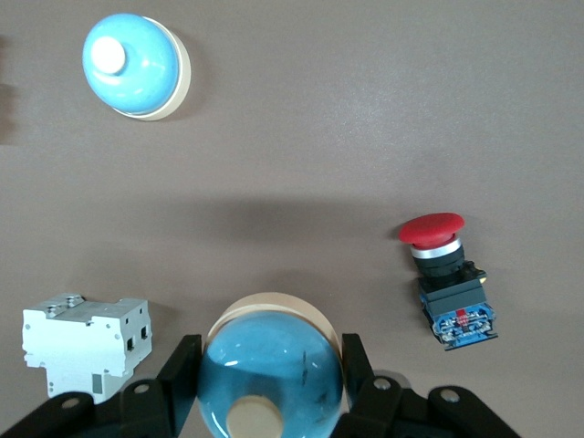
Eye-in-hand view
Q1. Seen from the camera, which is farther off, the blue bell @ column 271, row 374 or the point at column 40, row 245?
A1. The point at column 40, row 245

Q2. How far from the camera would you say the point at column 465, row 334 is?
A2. About 21.0 cm

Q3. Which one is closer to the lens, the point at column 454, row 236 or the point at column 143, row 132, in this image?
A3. The point at column 454, row 236

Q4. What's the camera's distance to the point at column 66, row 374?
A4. About 24.5 cm

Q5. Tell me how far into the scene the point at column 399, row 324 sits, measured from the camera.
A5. About 24.5 cm

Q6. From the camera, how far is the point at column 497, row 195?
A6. About 22.4 cm

